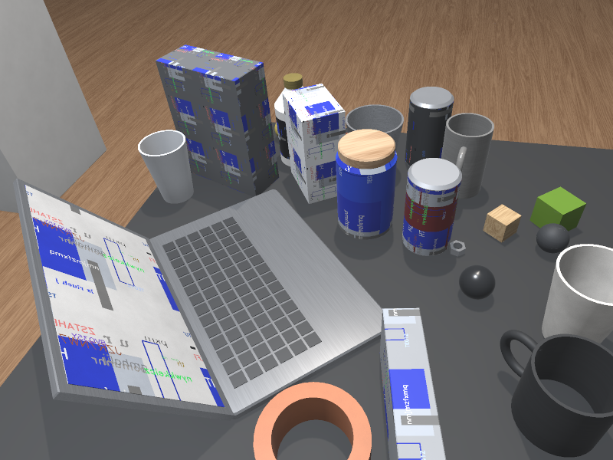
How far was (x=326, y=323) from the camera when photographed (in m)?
0.571

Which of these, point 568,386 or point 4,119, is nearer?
point 568,386

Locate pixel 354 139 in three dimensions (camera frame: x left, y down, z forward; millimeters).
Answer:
(-63, -119, 626)

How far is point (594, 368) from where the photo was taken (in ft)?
1.518

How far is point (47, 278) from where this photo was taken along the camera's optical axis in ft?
1.471

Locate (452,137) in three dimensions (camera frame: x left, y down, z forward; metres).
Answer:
(-0.208, -0.131, 0.679)

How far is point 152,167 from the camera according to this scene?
2.376 ft

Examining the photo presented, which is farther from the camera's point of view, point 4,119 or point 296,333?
point 4,119

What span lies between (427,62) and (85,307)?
247.5 cm

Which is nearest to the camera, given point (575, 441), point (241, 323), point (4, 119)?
point (575, 441)

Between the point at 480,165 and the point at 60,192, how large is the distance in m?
1.736

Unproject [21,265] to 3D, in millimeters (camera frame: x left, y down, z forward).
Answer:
(983, 123, 1648)

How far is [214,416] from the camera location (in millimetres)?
478

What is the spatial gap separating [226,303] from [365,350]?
0.604ft

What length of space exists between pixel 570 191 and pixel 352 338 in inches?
17.14

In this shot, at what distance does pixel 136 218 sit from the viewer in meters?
0.760

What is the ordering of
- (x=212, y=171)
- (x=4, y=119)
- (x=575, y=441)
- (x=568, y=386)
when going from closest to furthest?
(x=575, y=441) → (x=568, y=386) → (x=212, y=171) → (x=4, y=119)

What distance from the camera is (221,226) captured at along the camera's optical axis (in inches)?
27.99

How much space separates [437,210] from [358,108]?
25.7 centimetres

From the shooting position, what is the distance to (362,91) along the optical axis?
7.806 feet

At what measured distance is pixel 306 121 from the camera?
65.5 centimetres

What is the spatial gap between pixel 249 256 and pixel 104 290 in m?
0.209
